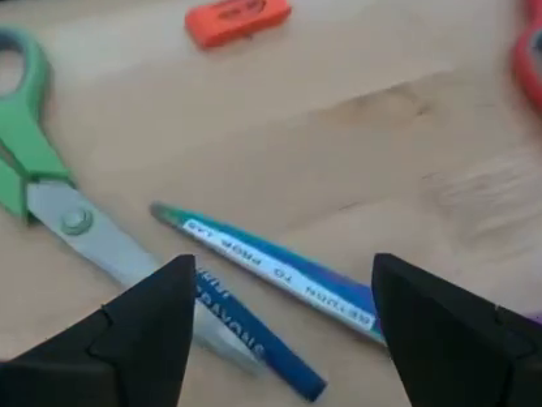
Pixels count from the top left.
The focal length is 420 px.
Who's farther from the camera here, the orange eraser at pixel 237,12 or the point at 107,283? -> That would be the orange eraser at pixel 237,12.
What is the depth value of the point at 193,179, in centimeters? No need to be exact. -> Roughly 16 cm from the viewpoint.
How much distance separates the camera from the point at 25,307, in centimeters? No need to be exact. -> 13 cm from the camera.
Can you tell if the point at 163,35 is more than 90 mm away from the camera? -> Yes.
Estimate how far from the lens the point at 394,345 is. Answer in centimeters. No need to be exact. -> Close to 10 cm.
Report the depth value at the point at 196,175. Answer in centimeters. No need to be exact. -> I'd say 16 cm.
